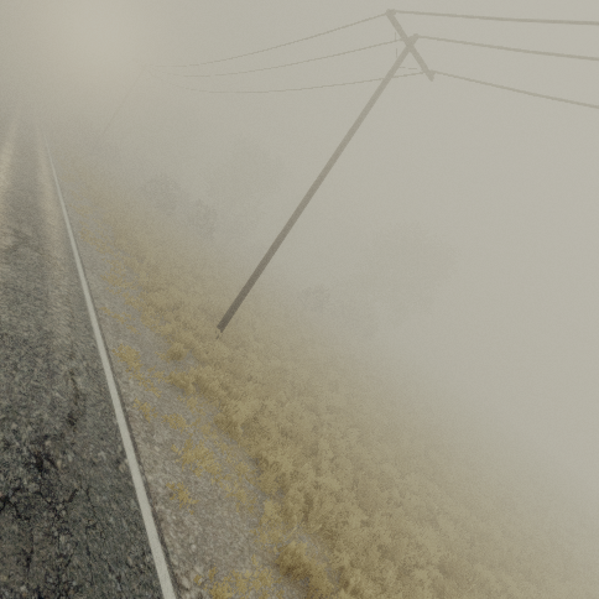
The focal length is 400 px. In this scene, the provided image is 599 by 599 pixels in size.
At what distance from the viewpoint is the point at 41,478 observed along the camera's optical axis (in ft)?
15.8

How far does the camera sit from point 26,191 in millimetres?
15279

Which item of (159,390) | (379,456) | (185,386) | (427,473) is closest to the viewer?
(159,390)

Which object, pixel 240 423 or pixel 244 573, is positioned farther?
pixel 240 423

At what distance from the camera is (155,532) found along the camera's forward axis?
17.5 feet

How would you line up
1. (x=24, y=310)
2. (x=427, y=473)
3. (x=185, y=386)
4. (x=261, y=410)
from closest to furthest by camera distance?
(x=24, y=310), (x=185, y=386), (x=261, y=410), (x=427, y=473)

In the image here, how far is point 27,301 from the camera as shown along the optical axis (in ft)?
26.6

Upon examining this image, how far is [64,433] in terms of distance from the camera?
18.6 feet

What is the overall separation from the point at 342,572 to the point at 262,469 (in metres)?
2.26

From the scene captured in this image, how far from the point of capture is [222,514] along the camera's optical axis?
6697 millimetres

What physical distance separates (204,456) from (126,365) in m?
2.81

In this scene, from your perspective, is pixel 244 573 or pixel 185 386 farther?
pixel 185 386

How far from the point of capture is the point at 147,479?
623 cm

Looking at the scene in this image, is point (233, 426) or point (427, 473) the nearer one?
point (233, 426)

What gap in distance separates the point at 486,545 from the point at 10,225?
1652 cm

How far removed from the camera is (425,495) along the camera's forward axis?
12.7m

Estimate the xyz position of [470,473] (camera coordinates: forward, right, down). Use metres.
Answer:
(18.90, 7.62, 7.77)

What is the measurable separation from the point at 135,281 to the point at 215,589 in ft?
37.5

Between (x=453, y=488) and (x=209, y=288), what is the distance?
13579mm

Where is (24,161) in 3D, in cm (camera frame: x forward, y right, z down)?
(1984, -1481, -742)

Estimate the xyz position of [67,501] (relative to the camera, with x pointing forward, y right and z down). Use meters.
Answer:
(4.78, -2.87, 2.48)
